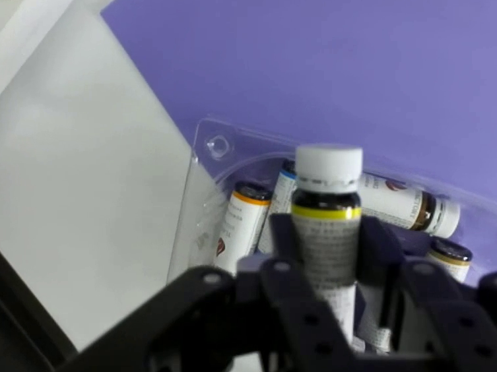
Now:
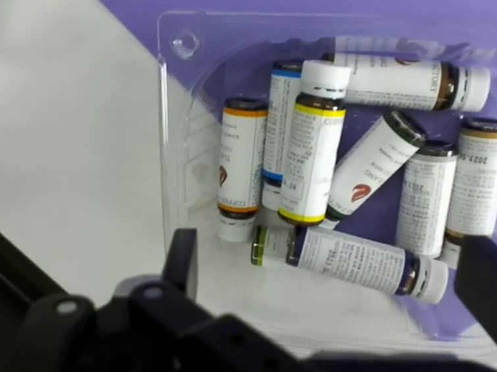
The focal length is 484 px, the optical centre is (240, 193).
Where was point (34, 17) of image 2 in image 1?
[78, 74]
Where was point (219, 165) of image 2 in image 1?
[219, 237]
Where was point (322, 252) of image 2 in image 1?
hidden
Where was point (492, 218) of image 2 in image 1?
hidden
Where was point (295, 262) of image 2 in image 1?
hidden
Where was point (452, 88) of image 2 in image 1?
[428, 216]
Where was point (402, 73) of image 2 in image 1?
[390, 197]
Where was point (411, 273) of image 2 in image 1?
hidden
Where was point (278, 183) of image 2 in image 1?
hidden
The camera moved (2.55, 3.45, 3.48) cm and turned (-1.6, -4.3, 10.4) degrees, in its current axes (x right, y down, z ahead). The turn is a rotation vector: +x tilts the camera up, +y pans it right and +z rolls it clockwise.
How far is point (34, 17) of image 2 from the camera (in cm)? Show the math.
Match in image 1: (78, 74)
Lens distortion: small
With the camera's turn undone = (78, 74) rotated by (1.6, 4.3, -10.4) degrees = (97, 90)
Shift in y = 90 - 17 = 73 px
Pixels from centre = 90 - 193 = -103 px
Depth = (focal length · move down - pixels from centre · move ahead) / shift = (484 · 3.45 - (-103) · 3.48) / 73 = (1669.8 - (-358.44)) / 73 = 2028.24 / 73 = 27.8 cm
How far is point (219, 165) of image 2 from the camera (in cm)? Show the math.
Match in image 1: (219, 237)
Lens distortion: small
With the camera's turn undone = (219, 237) rotated by (1.6, 4.3, -10.4) degrees = (262, 223)
Shift in y = 223 - 165 = 58 px
Pixels from centre = 223 - 193 = 30 px
Depth = (focal length · move down - pixels from centre · move ahead) / shift = (484 · 3.45 - 30 · 3.48) / 58 = (1669.8 - 104.4) / 58 = 1565.4 / 58 = 27.0 cm
